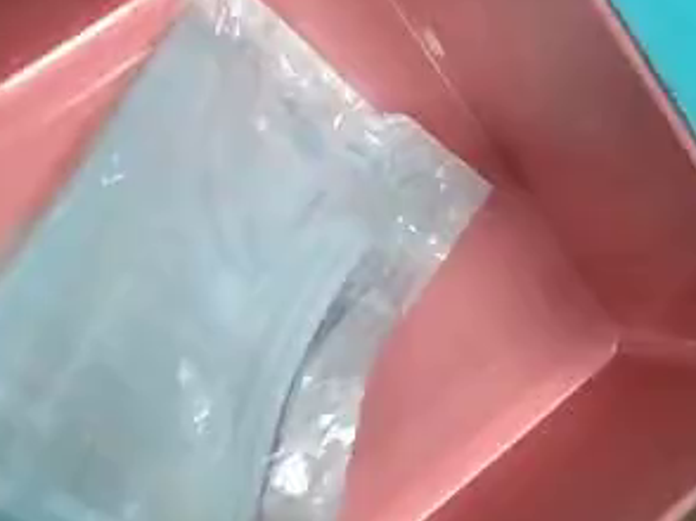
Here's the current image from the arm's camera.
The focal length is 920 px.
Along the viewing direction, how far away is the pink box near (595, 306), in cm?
The depth is 36.9 cm.
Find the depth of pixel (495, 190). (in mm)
Estimated at 361 mm.
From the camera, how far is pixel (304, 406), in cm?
Pixel (304, 406) sits about 33.1 cm away.
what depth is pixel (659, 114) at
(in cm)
27.3 cm.
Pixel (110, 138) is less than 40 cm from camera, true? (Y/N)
Y
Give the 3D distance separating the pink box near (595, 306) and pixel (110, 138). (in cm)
I get 19.9 cm.
